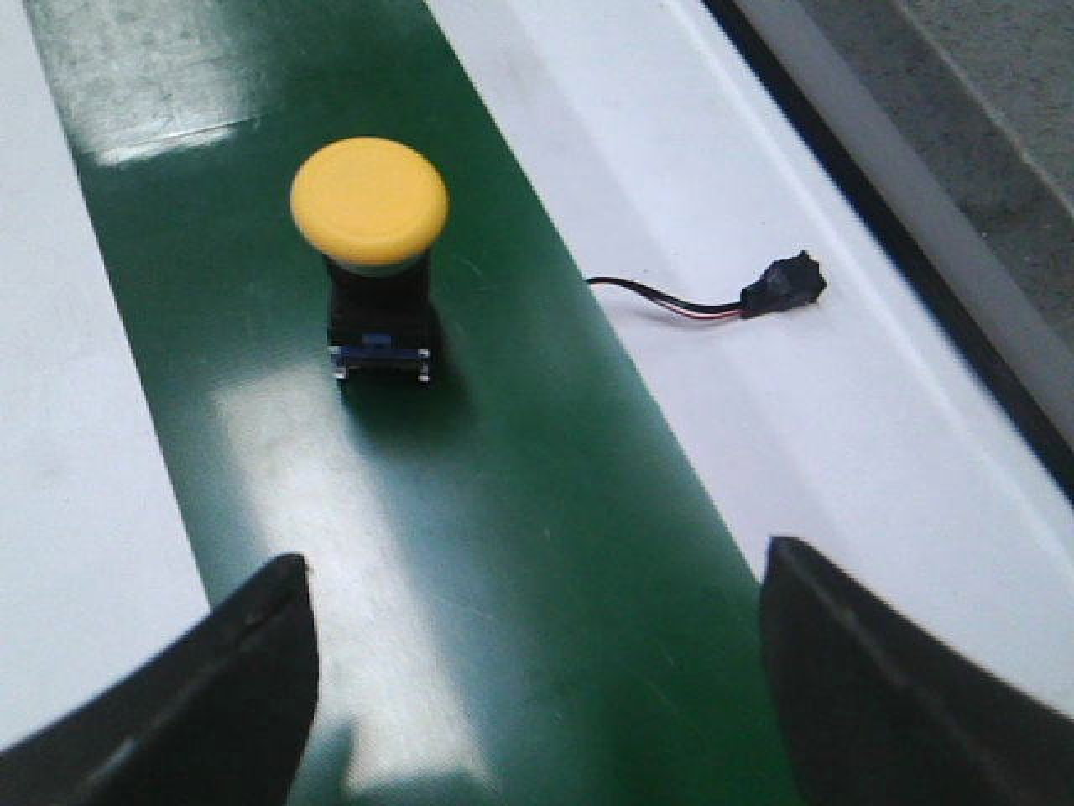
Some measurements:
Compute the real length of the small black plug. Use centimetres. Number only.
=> 3.9
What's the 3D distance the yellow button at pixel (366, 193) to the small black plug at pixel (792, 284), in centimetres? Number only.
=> 23.8
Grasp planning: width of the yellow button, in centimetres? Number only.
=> 3.6
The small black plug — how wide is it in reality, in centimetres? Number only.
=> 2.1
